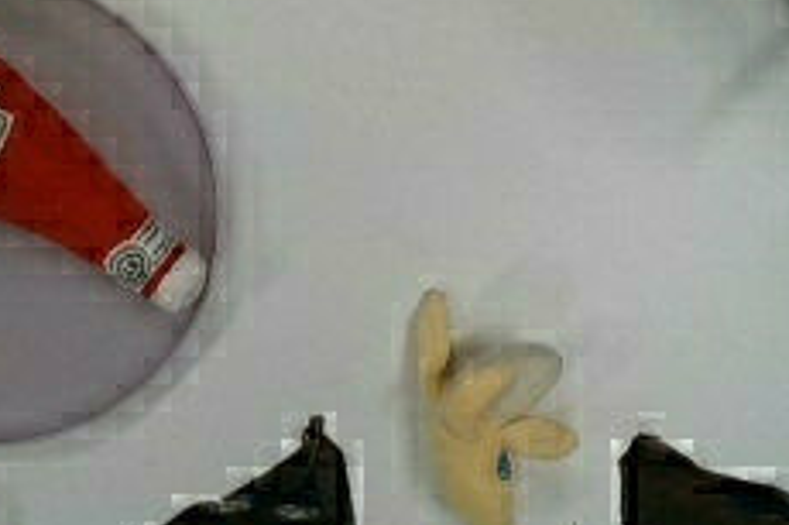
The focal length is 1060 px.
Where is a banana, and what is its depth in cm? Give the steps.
Pixel: (475, 434)
Edges: (424, 422), (545, 395)
Apparent size = sqrt((545 - 424)^2 + (422 - 395)^2) = 124 px
Real size: about 6.5 cm
Depth = focal length * real size / apparent size = 1060 * 6.5 / 124 = 55.6 cm
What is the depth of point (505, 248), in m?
0.56
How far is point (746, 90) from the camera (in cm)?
55.6
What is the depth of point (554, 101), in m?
0.56
